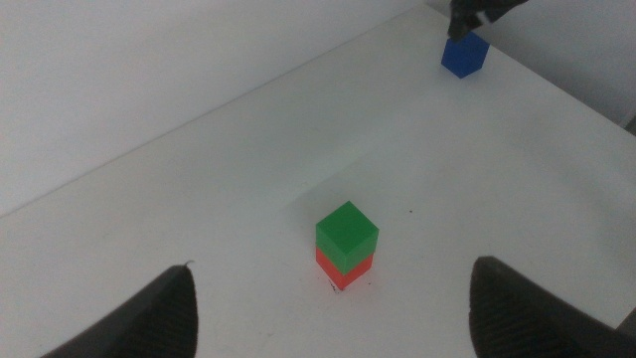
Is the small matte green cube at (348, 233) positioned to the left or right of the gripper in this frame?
Right.
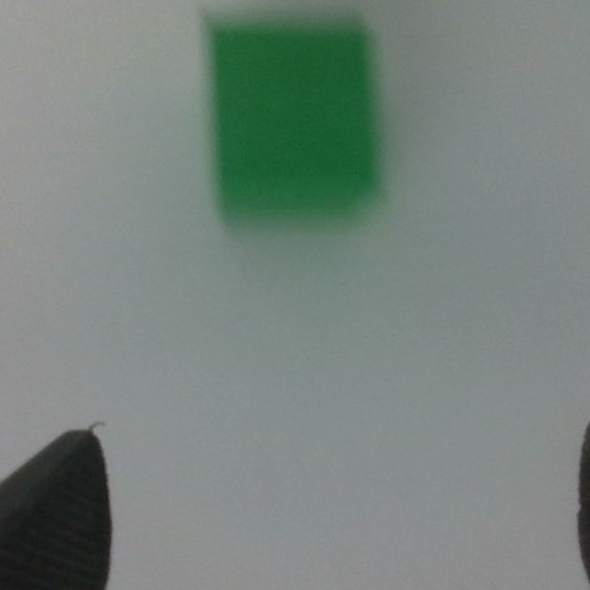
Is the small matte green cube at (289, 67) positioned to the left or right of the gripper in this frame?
Left.
